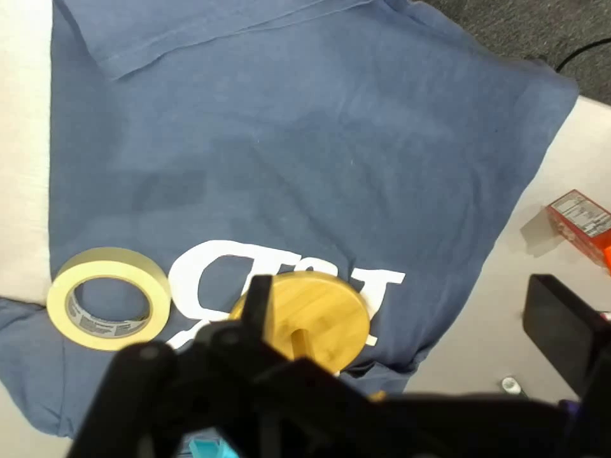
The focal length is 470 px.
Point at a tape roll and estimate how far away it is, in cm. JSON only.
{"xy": [99, 263], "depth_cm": 43.3}
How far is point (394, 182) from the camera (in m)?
0.455
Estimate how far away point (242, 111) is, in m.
0.403
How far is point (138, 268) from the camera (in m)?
0.442
